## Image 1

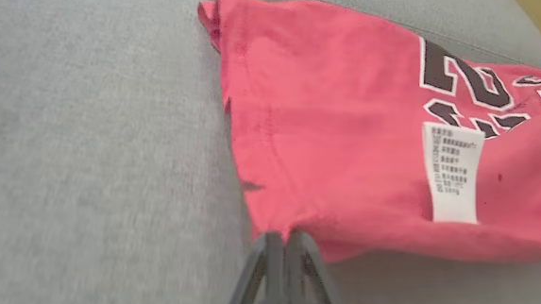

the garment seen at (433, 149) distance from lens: 0.231 m
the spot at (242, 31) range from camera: 0.259 m
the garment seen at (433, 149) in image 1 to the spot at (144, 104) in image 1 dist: 0.142 m
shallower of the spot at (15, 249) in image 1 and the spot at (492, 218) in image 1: the spot at (15, 249) in image 1
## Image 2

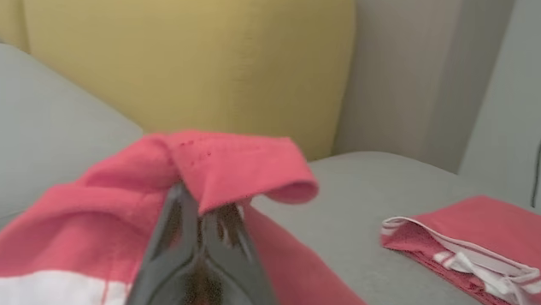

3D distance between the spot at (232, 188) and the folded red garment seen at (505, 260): 0.407 m
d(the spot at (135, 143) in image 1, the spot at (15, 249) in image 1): 0.066 m
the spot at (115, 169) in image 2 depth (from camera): 0.100 m
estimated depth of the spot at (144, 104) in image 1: 0.218 m
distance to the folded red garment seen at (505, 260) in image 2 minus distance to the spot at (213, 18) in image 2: -0.256 m
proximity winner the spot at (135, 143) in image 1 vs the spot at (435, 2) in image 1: the spot at (135, 143) in image 1
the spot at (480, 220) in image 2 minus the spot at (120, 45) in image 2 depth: -0.365 m
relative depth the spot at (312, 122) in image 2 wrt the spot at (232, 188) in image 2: 0.724 m
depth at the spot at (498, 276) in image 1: 0.197 m
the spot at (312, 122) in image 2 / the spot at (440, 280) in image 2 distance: 0.427 m
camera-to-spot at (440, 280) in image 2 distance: 0.440 m
